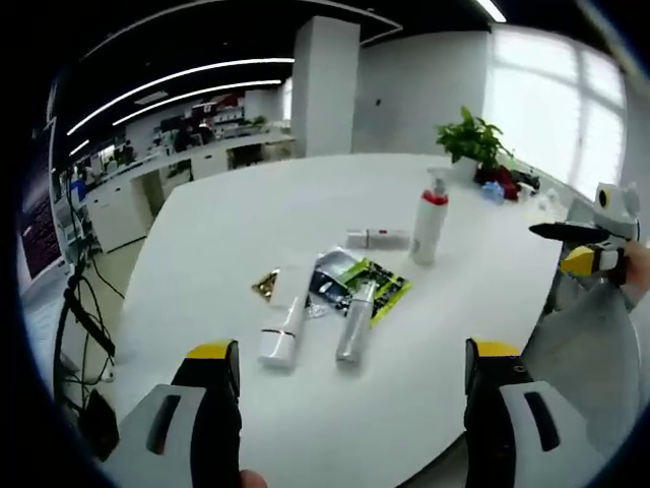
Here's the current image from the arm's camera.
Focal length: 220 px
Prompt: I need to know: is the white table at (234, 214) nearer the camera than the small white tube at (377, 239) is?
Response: no

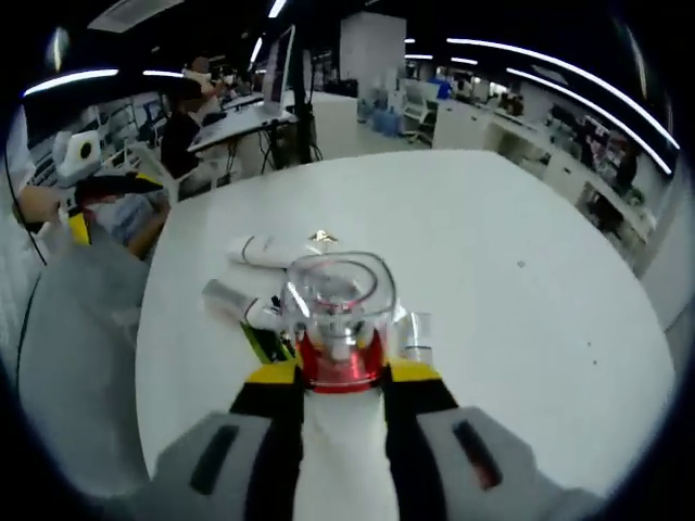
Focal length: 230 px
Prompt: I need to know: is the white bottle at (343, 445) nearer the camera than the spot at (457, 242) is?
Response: yes

